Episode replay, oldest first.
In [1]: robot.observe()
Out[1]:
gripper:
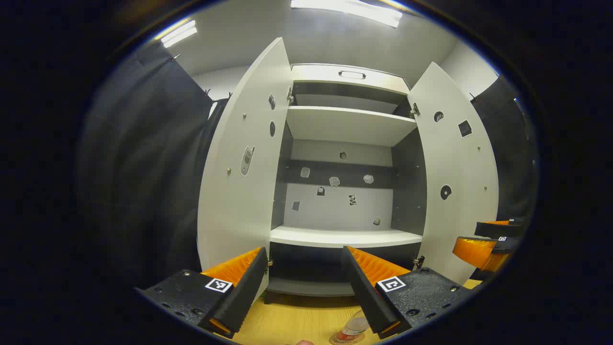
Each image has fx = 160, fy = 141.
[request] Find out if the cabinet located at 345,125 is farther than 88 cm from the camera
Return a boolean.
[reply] false
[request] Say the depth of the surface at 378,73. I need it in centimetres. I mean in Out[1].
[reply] 46.0 cm
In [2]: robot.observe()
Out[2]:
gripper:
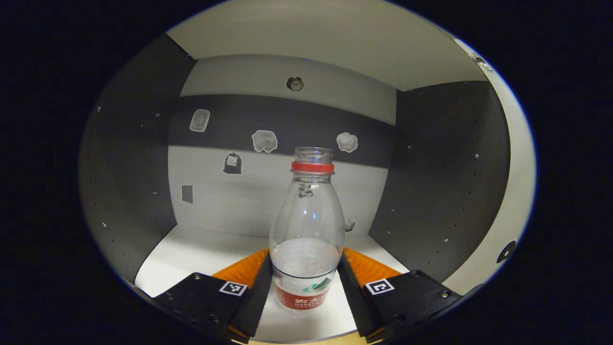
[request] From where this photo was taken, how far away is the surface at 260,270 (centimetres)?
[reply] 8.9 cm
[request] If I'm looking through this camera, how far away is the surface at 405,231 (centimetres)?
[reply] 25.1 cm
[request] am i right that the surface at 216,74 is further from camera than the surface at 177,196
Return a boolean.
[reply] false
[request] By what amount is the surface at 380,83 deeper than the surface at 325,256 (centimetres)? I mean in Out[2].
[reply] 18.2 cm
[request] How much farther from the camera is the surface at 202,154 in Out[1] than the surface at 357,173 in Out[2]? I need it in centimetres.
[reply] 53.1 cm
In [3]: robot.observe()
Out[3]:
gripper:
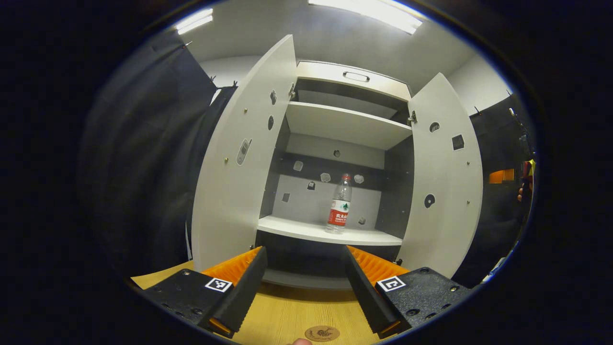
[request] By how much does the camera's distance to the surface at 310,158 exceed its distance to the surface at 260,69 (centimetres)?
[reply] 49.6 cm
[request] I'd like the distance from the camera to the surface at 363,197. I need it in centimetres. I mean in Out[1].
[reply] 64.8 cm
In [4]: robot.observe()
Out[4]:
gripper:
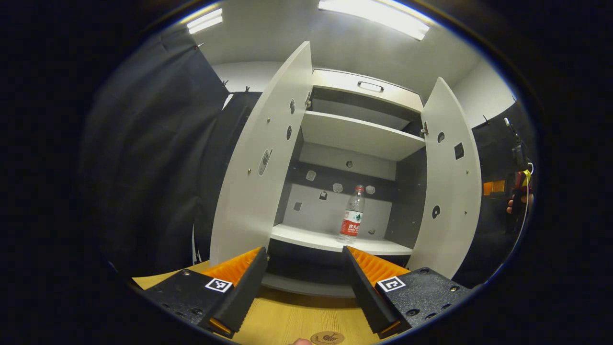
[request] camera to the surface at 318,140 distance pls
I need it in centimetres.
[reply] 69.5 cm
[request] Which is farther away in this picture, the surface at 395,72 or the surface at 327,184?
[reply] the surface at 395,72
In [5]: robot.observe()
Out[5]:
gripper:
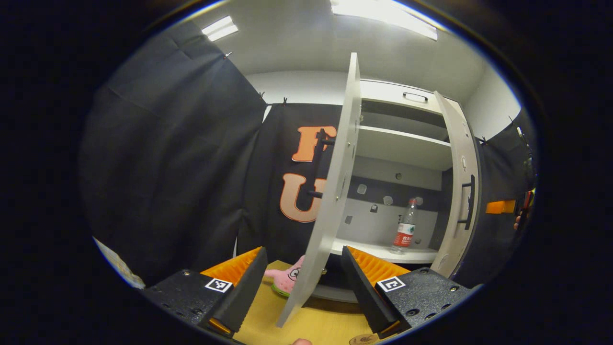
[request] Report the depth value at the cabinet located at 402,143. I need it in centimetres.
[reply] 48.0 cm
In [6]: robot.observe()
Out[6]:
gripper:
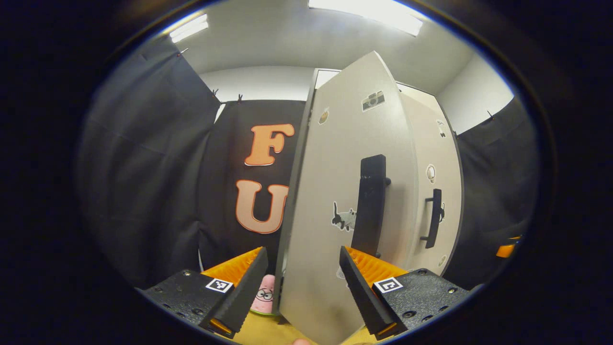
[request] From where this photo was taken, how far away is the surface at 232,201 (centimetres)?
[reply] 78.7 cm
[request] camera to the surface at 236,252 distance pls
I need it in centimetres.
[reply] 75.6 cm
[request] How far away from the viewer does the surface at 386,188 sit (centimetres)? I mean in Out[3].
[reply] 63.0 cm
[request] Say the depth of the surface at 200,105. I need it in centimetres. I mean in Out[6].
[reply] 70.1 cm
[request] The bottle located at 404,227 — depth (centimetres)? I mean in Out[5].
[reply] 40.9 cm
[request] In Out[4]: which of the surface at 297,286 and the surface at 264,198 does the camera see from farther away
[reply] the surface at 297,286
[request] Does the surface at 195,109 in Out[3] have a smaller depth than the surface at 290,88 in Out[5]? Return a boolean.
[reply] true
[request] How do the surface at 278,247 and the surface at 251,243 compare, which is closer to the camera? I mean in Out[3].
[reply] the surface at 251,243
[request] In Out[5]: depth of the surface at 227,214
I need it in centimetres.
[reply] 81.7 cm
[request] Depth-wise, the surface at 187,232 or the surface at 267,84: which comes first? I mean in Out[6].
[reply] the surface at 187,232
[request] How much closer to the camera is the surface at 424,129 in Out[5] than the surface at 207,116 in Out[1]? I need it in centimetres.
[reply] 41.7 cm
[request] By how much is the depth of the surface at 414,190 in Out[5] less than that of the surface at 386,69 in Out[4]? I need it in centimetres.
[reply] 58.1 cm
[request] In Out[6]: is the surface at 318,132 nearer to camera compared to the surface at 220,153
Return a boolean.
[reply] true
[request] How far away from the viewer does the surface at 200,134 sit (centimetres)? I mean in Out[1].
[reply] 86.5 cm
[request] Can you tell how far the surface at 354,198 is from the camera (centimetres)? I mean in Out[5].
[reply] 67.5 cm
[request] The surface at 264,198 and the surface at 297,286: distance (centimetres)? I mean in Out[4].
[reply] 43.2 cm
